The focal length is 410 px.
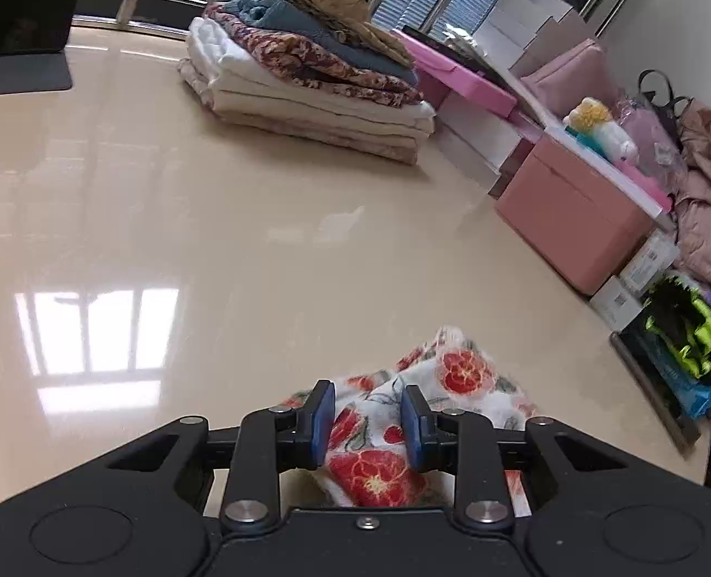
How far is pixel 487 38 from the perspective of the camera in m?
0.645

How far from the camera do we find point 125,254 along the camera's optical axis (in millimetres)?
173

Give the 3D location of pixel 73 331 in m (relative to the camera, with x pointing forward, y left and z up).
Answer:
(0.132, 0.111, -0.016)

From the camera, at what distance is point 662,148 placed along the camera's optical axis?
0.556m

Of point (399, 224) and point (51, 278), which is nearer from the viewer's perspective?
point (51, 278)

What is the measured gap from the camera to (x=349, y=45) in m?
0.345

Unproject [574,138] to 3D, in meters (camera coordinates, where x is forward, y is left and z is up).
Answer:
(0.443, -0.276, 0.192)

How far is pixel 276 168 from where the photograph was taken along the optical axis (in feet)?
1.003

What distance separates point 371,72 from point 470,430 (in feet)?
1.183

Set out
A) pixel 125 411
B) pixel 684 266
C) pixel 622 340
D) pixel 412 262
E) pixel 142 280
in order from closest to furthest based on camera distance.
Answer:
pixel 125 411
pixel 142 280
pixel 412 262
pixel 622 340
pixel 684 266

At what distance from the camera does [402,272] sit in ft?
0.915

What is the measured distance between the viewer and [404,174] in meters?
0.432

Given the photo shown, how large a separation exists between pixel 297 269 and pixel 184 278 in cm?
6.6

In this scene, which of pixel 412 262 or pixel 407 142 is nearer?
pixel 412 262

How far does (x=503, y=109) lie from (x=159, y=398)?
1.998 ft

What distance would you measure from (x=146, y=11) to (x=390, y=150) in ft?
1.432

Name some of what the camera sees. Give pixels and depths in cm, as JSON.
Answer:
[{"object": "glossy beige table", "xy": [147, 217], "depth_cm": 19.8}, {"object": "floral cloth", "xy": [375, 478], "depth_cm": 11.8}]

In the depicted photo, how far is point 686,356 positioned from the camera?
350 millimetres
